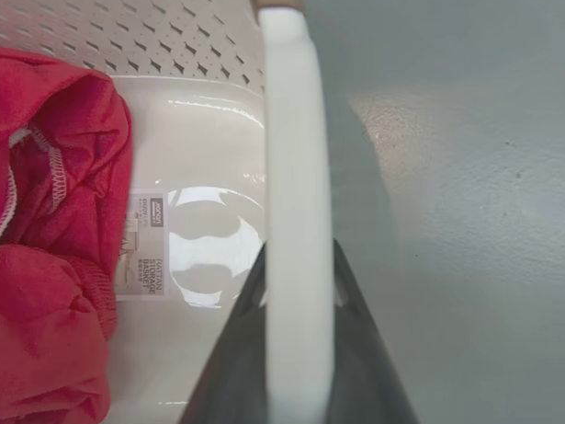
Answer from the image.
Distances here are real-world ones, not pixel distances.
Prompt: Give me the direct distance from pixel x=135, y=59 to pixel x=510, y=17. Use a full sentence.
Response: The actual distance between pixel x=135, y=59 and pixel x=510, y=17 is close to 192 mm.

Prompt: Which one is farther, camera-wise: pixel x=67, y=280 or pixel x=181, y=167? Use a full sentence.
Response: Of the pair pixel x=67, y=280 and pixel x=181, y=167, the one farther out is pixel x=181, y=167.

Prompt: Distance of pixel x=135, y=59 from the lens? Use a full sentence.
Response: The image puts pixel x=135, y=59 at a depth of 224 mm.

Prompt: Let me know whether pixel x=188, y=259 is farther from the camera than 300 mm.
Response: no

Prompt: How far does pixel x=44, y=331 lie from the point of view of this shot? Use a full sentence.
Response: The depth of pixel x=44, y=331 is 190 mm.

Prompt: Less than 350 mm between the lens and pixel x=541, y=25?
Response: yes

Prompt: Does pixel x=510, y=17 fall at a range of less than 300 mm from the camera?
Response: yes

